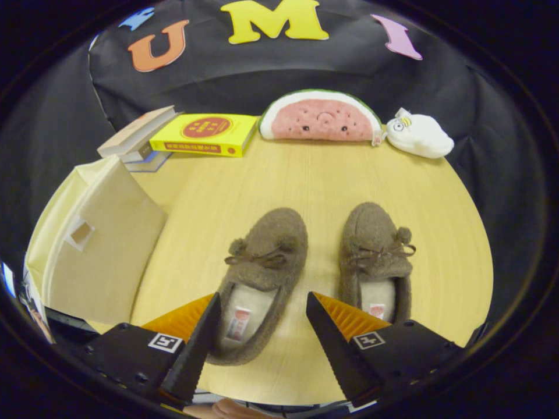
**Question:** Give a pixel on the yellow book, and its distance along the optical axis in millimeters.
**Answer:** (204, 134), 398 mm

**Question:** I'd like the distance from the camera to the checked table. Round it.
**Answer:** can't see any checked table

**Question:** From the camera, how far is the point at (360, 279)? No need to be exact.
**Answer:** 178 mm

